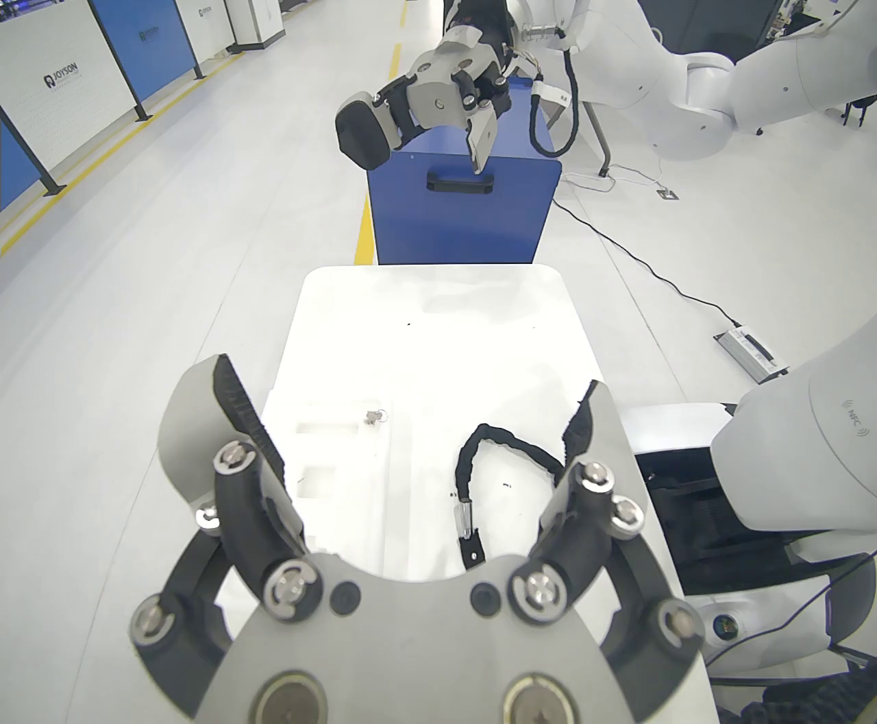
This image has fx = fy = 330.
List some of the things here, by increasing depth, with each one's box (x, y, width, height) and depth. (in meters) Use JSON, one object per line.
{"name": "blue box", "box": [368, 78, 193, 186], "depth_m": 0.739}
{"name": "silver power adapter", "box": [715, 326, 74, 58], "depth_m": 1.275}

